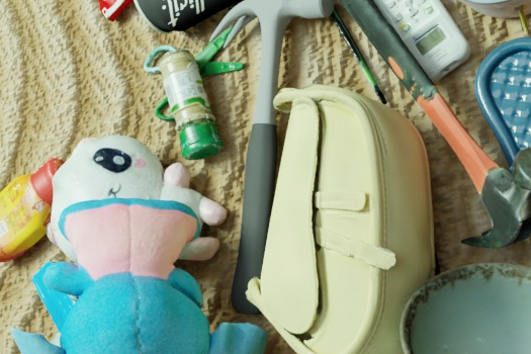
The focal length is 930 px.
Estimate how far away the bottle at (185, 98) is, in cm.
93.1
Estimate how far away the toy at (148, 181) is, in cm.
91.8
